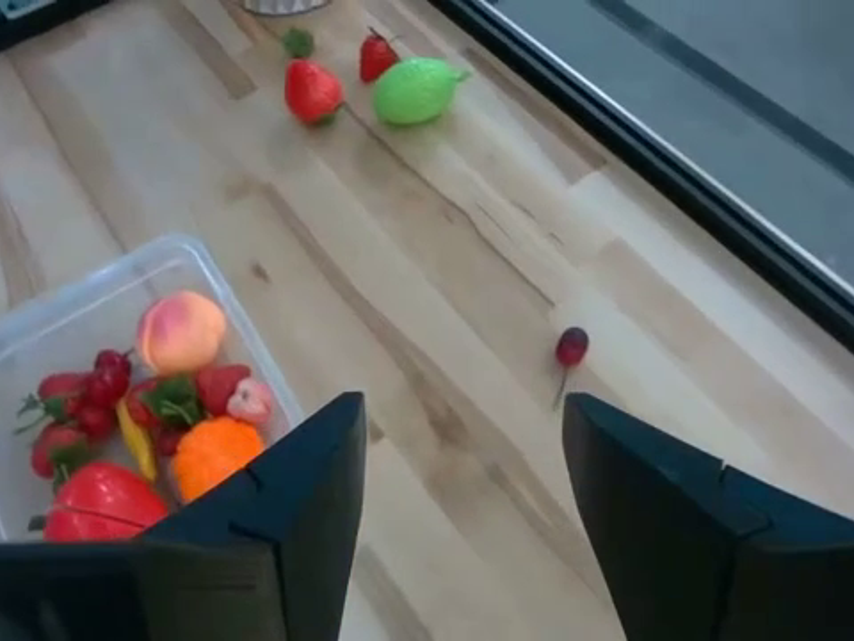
What lateral offset separates the small pink fruit near 180,337 from the gripper's fingertips?
Left by 0.159 m

What lateral offset separates the red fruit near 216,380 from the gripper's fingertips?
Left by 0.137 m

how far ahead along the gripper direction is the small pink fruit near 180,337
0.228 m

